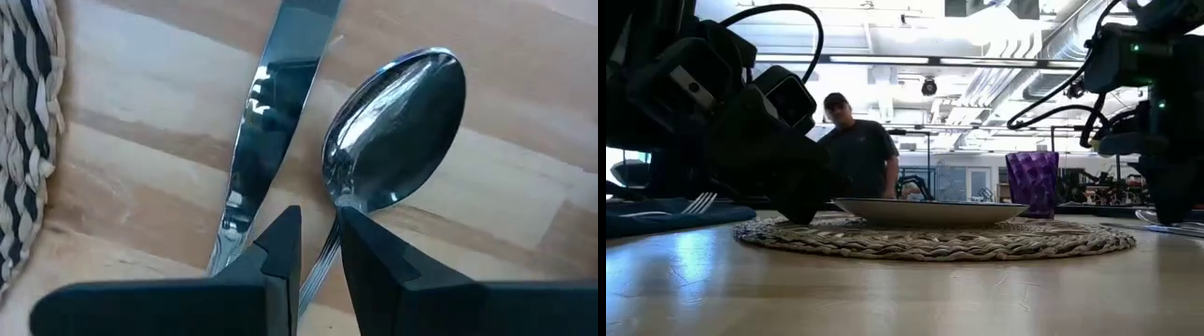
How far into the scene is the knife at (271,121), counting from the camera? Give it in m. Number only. 0.100
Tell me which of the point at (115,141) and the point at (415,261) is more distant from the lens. point at (115,141)
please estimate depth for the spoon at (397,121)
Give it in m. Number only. 0.096
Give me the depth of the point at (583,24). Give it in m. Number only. 0.094
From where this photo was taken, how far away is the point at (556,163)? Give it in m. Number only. 0.104
